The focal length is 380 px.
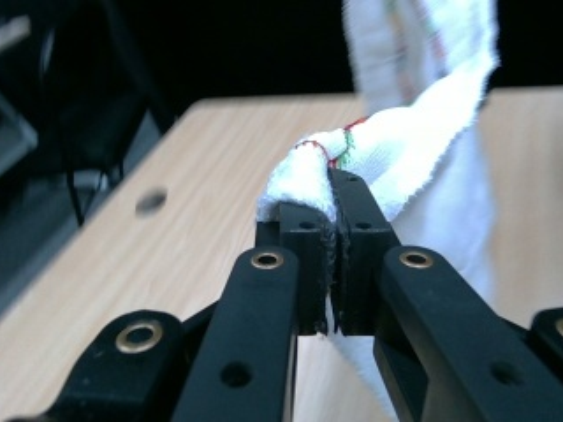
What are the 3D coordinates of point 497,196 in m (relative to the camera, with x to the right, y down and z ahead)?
(0.209, -0.015, 0.364)

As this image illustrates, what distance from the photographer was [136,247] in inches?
17.69

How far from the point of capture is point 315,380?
11.40 inches

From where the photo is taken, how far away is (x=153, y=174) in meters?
0.542

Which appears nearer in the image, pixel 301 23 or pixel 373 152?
pixel 373 152

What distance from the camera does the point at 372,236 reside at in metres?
0.082

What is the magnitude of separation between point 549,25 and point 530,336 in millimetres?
805

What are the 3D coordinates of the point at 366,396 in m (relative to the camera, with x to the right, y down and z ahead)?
(0.061, 0.133, 0.272)

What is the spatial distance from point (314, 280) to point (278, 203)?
0.023 metres

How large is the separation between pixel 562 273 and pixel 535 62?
579mm

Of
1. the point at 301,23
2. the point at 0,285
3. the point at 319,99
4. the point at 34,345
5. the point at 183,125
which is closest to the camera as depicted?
the point at 34,345

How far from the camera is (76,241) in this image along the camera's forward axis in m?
0.487

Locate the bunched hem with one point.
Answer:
(333, 159)

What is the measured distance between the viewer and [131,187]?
0.536 metres

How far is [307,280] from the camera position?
88mm

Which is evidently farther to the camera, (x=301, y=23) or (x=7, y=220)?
(x=7, y=220)

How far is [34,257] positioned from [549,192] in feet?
5.816

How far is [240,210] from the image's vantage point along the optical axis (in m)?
0.443
